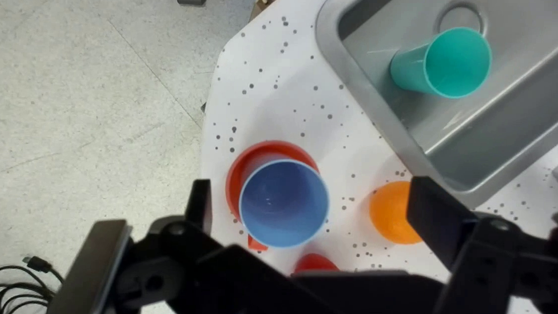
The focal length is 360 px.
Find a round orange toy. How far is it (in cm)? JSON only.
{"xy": [392, 213], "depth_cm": 24.0}
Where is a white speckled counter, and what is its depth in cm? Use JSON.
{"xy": [279, 95], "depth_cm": 25.7}
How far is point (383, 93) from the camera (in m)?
0.325
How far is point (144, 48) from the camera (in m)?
0.772
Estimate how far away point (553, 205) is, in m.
0.260
